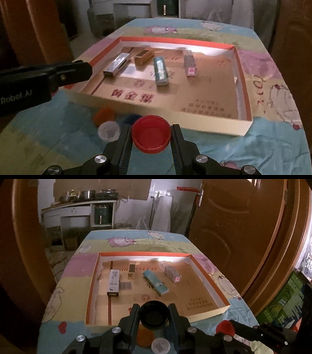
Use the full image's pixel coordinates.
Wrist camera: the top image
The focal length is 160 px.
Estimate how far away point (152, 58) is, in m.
0.358
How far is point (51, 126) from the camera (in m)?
0.223
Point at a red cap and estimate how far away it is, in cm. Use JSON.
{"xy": [151, 137], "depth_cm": 11.5}
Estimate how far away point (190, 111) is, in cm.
23.1
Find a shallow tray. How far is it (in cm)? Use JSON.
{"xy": [206, 121], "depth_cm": 18.5}
